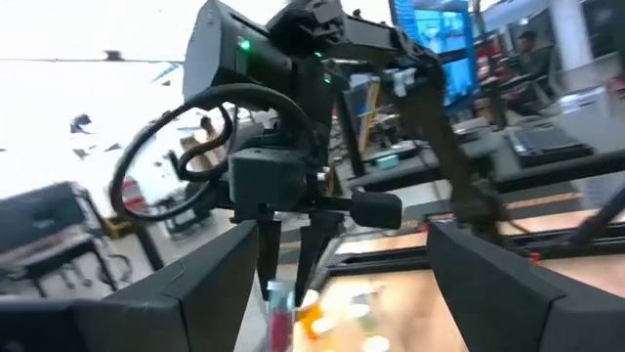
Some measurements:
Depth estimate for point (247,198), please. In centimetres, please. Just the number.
21.6

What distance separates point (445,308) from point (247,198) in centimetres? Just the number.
46.7

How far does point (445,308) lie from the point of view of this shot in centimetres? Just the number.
53.6

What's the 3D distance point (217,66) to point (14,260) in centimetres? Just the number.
330.4

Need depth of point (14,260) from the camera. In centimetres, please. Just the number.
246.3

